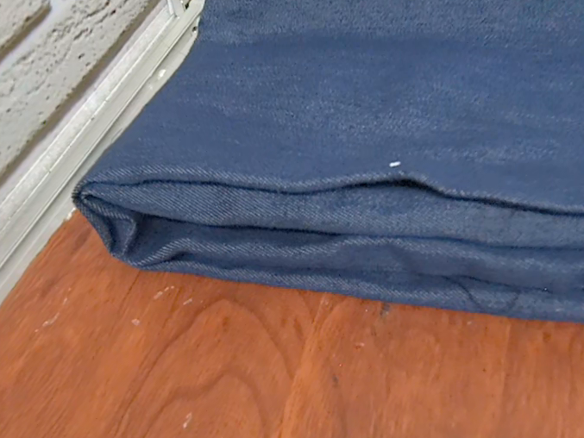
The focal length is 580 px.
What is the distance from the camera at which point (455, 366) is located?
18.3cm

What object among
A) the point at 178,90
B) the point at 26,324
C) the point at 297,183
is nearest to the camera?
the point at 297,183

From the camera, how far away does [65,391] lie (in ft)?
0.66

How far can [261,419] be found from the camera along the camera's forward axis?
0.18 m

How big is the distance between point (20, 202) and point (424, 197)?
25.4cm

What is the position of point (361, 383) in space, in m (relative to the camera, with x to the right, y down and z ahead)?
(0.023, 0.051, 0.184)

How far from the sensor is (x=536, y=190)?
0.605 ft

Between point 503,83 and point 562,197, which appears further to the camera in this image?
point 503,83

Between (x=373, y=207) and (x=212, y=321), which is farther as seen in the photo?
(x=212, y=321)

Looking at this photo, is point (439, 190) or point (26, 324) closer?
point (439, 190)

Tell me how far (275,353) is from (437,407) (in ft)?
0.19

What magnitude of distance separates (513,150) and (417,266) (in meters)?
0.06

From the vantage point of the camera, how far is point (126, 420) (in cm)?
18.9

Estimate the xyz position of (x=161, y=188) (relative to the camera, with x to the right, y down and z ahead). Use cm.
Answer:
(-4.6, -0.9, 21.1)

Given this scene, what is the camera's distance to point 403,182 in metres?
0.19

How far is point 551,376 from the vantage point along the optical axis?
17.4 cm

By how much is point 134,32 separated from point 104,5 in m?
0.04

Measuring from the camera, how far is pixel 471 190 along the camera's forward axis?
7.19 inches

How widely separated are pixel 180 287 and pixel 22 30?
198mm

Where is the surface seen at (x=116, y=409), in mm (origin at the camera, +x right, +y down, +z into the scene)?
(-59, 61, 193)

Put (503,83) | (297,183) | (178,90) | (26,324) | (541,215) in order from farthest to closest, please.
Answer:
(178,90), (503,83), (26,324), (297,183), (541,215)

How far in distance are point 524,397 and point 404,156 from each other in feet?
0.31

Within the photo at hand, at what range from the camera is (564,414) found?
16.5 cm
